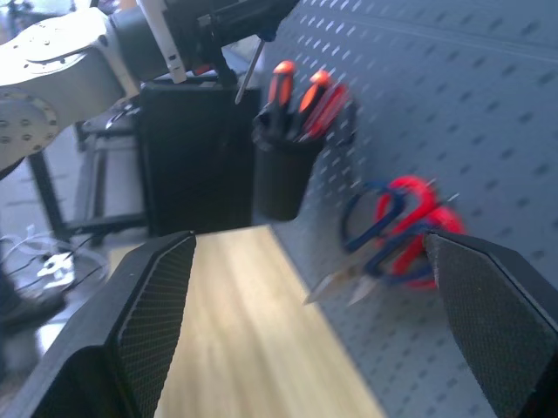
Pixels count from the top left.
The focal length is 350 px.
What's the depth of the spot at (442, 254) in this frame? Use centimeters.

9.6 cm.

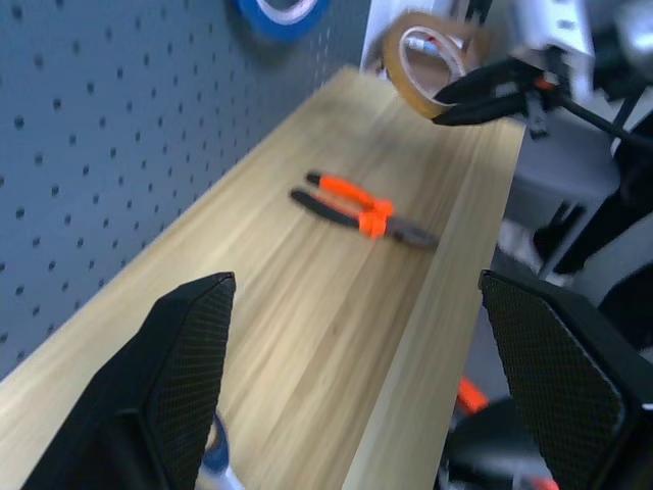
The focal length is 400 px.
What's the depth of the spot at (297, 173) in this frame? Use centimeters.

43.6 cm.

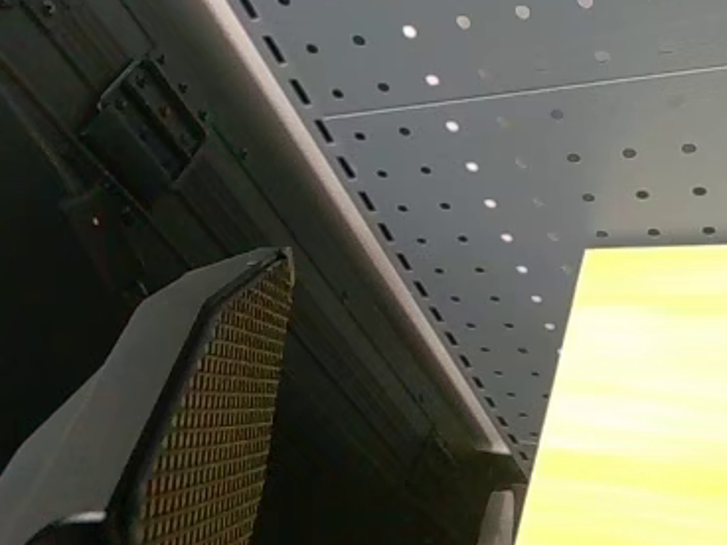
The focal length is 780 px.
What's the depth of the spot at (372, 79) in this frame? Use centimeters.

38.1 cm.

